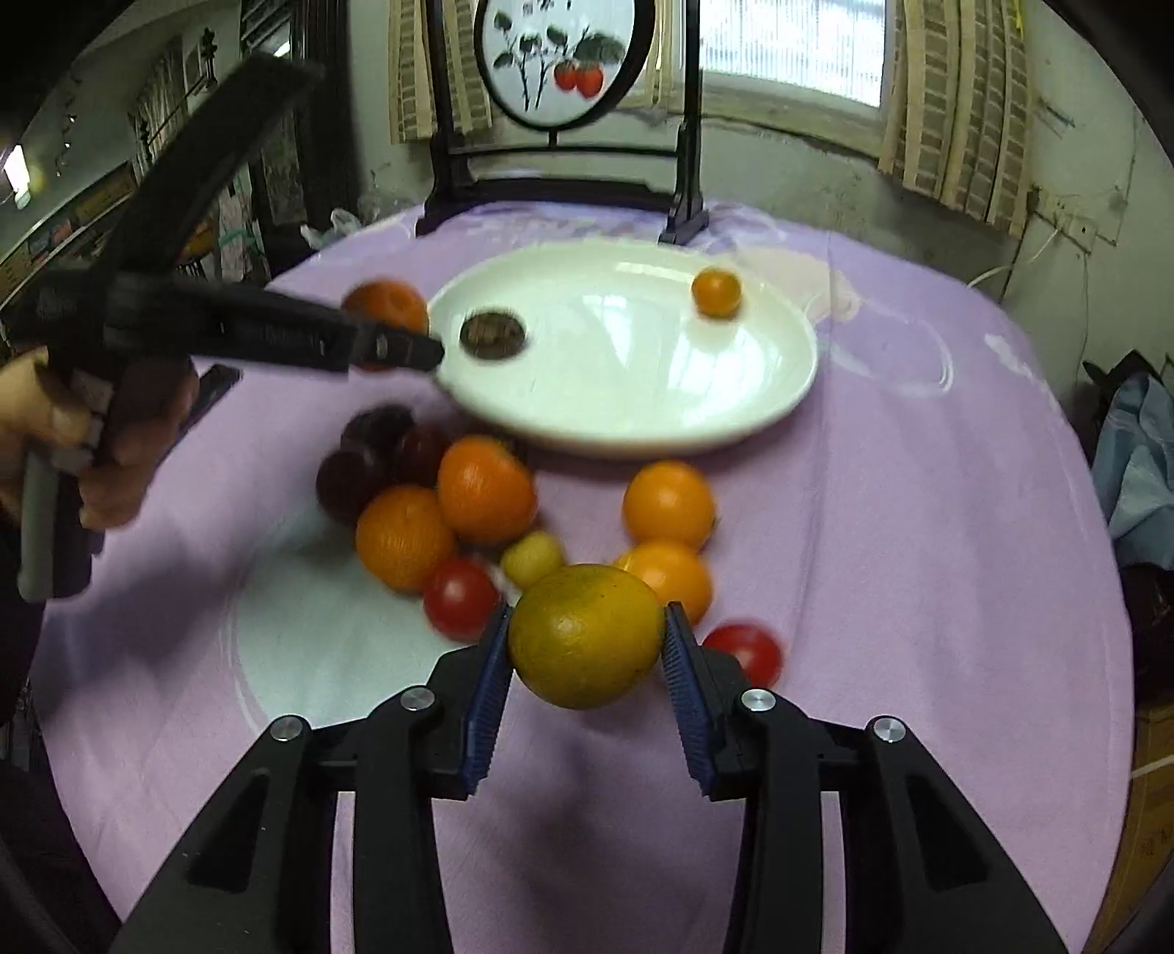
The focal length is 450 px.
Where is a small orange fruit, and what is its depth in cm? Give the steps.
Position in the image: (666, 498)
Endpoints: (624, 497), (715, 509)
Size in pixels = √((715 - 624)² + (509 - 497)²) = 92 px
Real size ≈ 3.8 cm
Distance = focal length × real size / size in pixels = 450 × 3.8 / 92 = 18.6 cm
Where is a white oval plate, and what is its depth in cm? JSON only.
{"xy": [621, 369], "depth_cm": 27.0}
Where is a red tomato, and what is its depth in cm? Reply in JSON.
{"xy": [462, 594], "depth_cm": 15.7}
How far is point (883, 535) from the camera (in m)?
0.189
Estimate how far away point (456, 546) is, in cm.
17.7
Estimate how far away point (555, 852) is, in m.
0.118
